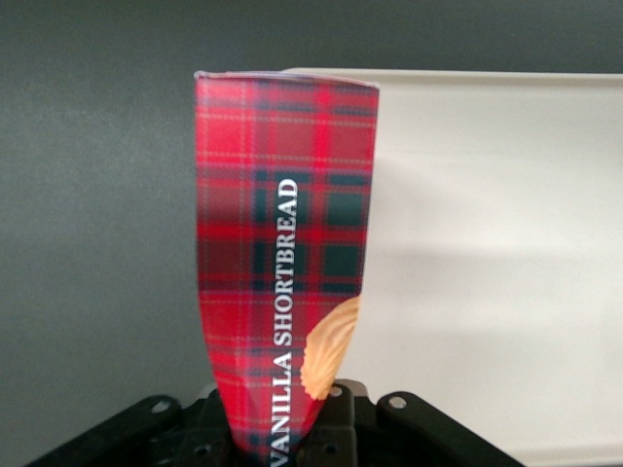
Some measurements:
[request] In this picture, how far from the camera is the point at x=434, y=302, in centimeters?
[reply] 25.9 centimeters
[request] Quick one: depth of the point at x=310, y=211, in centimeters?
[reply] 7.9 centimeters
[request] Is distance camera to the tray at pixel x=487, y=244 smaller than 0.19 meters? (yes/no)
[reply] No
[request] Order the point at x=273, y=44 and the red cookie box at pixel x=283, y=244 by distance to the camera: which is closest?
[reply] The red cookie box at pixel x=283, y=244
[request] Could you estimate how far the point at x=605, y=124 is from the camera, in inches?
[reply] 10.2 inches
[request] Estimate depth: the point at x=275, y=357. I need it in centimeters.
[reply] 8.5 centimeters
